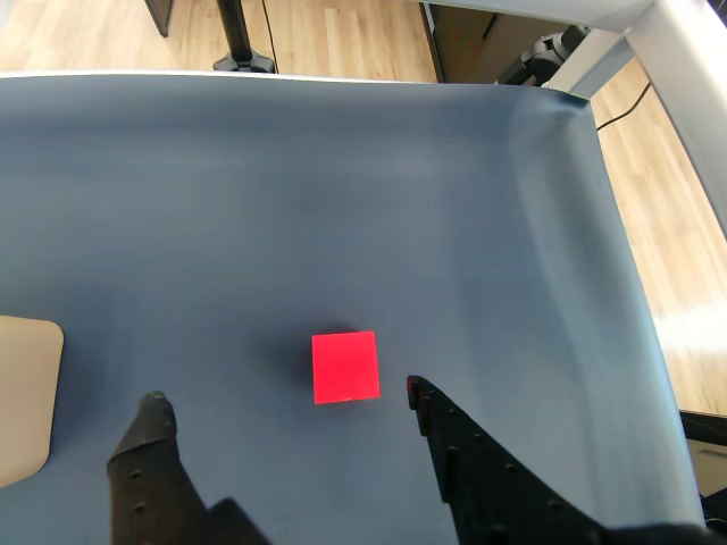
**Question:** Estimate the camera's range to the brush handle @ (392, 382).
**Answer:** I don't see the brush handle anywhere in the frame.

